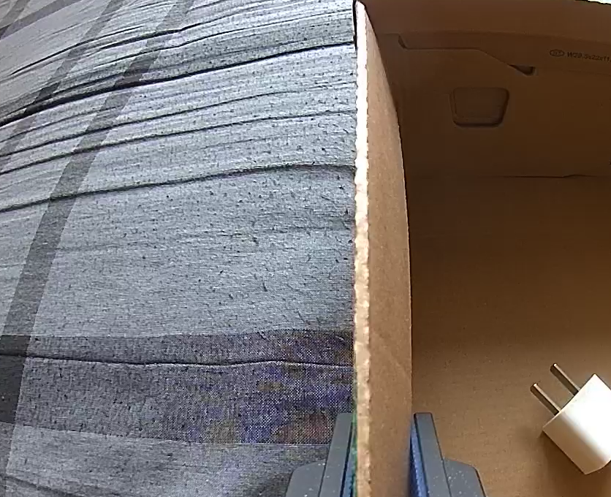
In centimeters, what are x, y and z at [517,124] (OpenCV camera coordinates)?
(10.8, -6.9, 21.2)

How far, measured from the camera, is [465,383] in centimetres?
17.7

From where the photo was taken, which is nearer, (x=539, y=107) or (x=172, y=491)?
(x=172, y=491)

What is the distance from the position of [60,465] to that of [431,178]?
0.252 metres

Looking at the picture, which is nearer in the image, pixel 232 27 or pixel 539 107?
pixel 539 107

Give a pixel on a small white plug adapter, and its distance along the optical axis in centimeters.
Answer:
(592, 421), 13.3 centimeters

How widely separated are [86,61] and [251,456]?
17.30 inches

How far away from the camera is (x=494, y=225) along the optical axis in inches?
8.62

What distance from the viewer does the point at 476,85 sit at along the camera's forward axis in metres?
0.199

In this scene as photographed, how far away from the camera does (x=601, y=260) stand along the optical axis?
19.6 centimetres

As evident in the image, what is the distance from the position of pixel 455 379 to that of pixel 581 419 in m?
0.058

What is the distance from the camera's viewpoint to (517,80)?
192mm

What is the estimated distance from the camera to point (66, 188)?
30.1 cm

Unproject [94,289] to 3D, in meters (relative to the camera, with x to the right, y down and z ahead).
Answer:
(-0.125, 0.020, 0.244)

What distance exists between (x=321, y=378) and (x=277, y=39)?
0.980 feet

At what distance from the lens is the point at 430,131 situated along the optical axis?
0.731 ft

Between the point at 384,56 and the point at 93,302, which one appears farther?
the point at 93,302

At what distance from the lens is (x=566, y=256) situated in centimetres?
20.1
